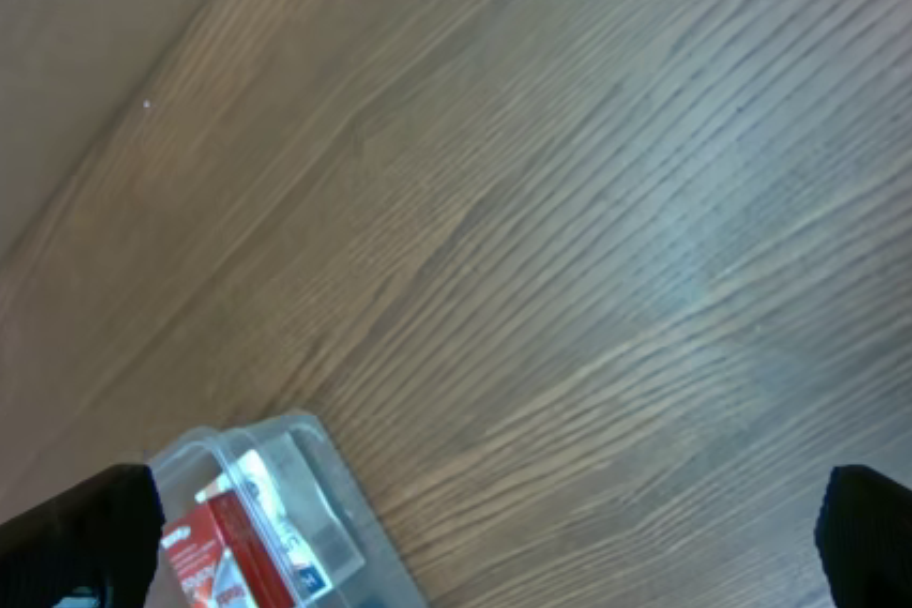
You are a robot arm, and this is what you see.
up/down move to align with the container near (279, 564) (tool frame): down 27.7 centimeters
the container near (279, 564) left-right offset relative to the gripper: left 12.3 centimeters
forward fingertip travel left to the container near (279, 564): 23.0 centimeters
